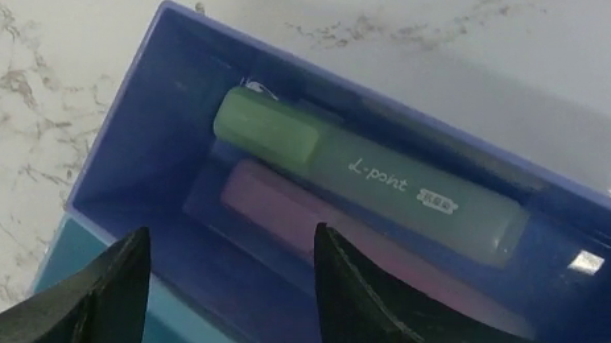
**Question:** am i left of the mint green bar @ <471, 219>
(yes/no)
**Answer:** Yes

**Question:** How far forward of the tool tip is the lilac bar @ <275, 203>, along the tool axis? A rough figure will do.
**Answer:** 3cm

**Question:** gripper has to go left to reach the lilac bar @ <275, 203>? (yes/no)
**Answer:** No

